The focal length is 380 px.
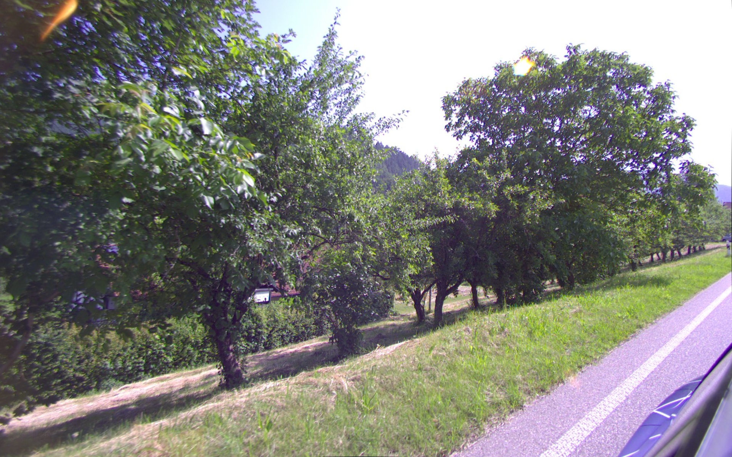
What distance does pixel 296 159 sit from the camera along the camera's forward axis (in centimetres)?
567

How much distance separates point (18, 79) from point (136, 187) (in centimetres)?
129

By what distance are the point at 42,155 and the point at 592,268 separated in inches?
984

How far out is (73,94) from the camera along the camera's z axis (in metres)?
2.97

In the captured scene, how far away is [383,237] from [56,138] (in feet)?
17.4

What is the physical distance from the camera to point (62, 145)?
11.5 feet

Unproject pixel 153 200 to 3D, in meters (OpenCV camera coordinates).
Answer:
(-2.18, -0.23, 3.96)

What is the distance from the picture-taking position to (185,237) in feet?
16.5

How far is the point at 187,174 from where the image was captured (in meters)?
3.37

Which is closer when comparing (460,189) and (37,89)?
(37,89)

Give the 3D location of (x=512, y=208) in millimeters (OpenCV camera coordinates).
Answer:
(4400, -423, 10955)

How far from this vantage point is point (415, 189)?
937cm

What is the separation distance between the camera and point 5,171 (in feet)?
11.2

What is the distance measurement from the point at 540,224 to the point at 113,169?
9795mm

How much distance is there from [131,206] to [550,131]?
11323mm

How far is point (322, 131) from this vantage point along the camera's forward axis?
4.62 metres

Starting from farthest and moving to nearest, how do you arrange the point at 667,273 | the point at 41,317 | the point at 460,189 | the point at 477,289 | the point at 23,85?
the point at 41,317, the point at 477,289, the point at 667,273, the point at 460,189, the point at 23,85

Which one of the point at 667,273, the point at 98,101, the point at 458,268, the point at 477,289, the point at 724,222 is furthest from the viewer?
the point at 724,222

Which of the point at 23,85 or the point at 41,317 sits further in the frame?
the point at 41,317

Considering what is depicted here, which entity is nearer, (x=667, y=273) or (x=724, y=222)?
(x=667, y=273)

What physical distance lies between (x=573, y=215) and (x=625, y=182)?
6.42 feet

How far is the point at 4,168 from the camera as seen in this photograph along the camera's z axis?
3.33m

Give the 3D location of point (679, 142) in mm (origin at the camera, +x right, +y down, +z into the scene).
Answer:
(8930, -2215, 10603)
